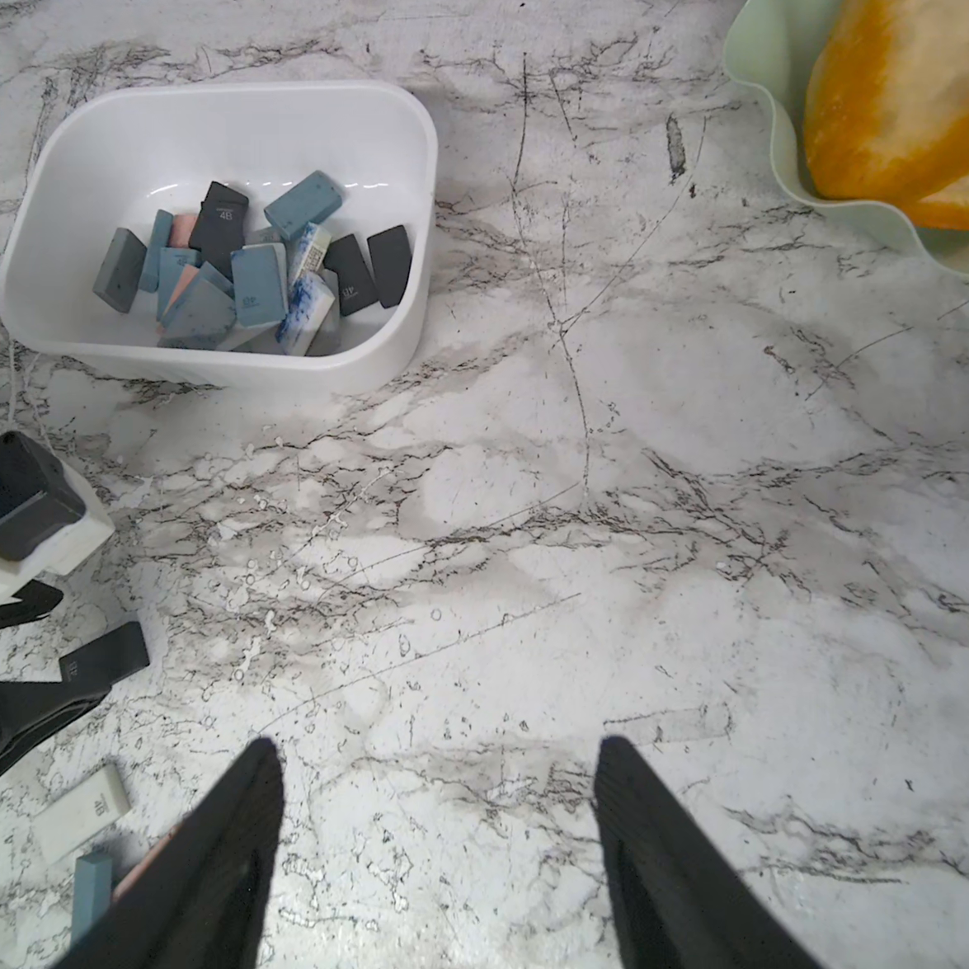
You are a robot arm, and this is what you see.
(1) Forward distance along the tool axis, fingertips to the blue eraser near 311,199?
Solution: Around 13.0in forward.
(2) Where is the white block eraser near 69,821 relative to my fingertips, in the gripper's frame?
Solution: The gripper should go 7.7in to the left, 7.8in down and 4.6in forward.
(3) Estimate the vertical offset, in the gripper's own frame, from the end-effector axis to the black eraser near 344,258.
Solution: Roughly 1.5in up.
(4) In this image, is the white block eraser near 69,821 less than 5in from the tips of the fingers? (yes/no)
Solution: no
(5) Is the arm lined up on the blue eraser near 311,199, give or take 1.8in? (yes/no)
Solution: no
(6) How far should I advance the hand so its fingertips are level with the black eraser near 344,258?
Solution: Something like 11.9in.
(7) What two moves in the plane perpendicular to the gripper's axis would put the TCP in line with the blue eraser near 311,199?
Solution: In the gripper frame, pointing the fingers straight at the blue eraser near 311,199 calls for a shift of 3.5in to the left and 2.7in up.
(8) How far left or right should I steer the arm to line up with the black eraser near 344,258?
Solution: Looks like 2.6in to the left.
